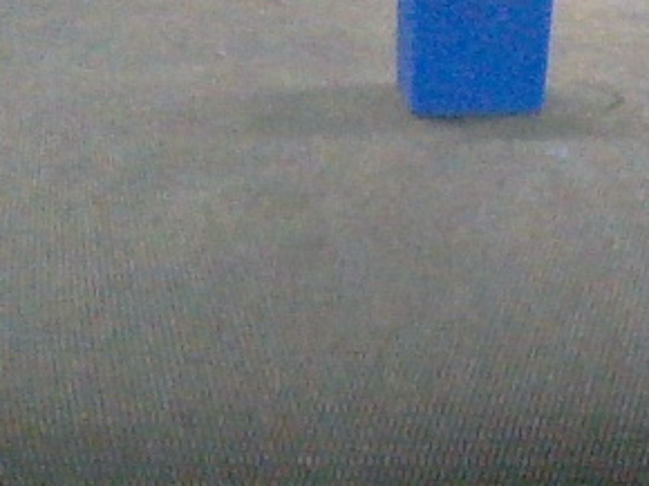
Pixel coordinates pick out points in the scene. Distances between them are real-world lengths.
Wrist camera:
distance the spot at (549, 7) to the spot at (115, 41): 0.22 metres
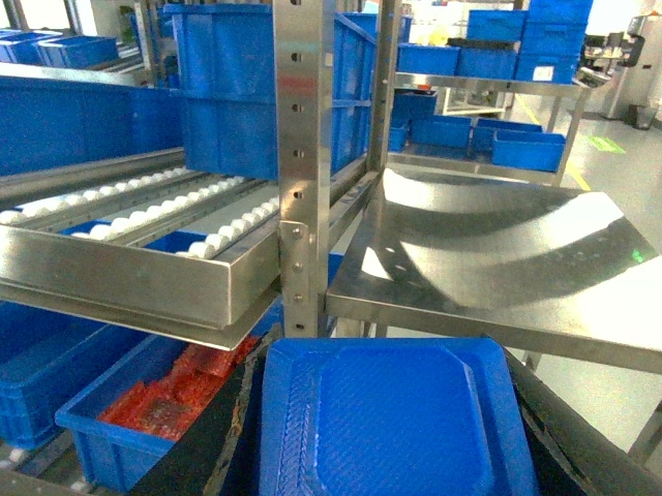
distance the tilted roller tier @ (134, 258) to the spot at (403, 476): 0.42 metres
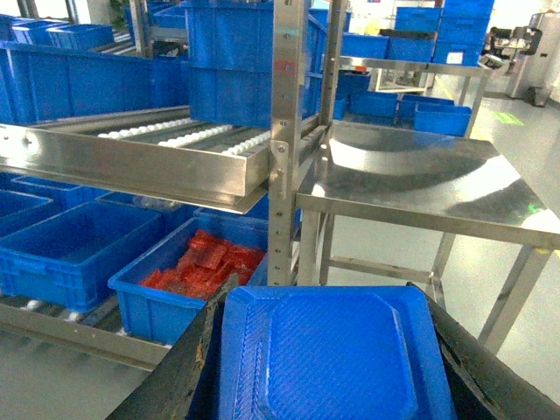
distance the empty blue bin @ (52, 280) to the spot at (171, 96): 0.70 metres
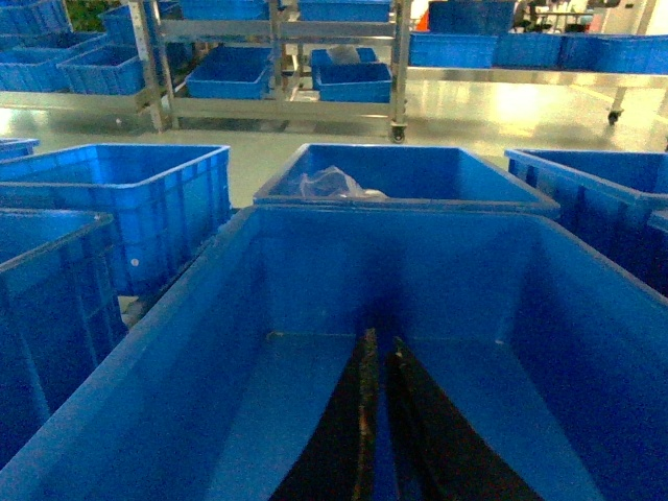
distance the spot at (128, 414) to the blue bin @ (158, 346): 0.04 metres
